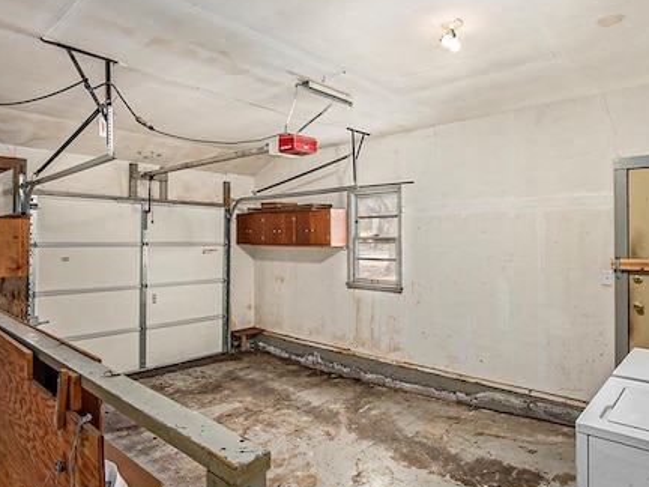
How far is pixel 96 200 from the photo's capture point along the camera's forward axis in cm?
544

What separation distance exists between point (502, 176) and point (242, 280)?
4301 millimetres

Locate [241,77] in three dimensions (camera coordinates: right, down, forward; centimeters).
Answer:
(-62, -124, 320)

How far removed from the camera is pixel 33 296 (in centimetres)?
495

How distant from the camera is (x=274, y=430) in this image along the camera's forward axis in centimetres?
393

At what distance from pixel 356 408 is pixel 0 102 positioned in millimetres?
4316

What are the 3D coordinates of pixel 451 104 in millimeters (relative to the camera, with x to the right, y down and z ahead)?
(1169, -1278, 3847)

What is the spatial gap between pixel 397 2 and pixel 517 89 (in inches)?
70.1

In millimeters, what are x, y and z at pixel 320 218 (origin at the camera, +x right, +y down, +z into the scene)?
(-37, -323, 5465)

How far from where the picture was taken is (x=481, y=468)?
317 centimetres

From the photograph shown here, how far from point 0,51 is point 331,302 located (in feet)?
13.7

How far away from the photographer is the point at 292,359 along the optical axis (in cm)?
620

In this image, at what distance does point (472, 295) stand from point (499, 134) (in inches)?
63.8

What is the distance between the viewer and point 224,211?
6704mm

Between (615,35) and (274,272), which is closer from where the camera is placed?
(615,35)

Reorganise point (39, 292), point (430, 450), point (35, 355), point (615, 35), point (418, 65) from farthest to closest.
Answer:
point (39, 292) > point (430, 450) > point (418, 65) > point (615, 35) > point (35, 355)

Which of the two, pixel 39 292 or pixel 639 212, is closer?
pixel 639 212

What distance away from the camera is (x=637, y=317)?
11.0 feet

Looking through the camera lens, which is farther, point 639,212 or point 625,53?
point 639,212

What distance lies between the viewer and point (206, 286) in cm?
650

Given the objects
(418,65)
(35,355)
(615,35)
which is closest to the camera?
(35,355)

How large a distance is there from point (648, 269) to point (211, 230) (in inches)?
211

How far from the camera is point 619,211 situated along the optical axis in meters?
3.40
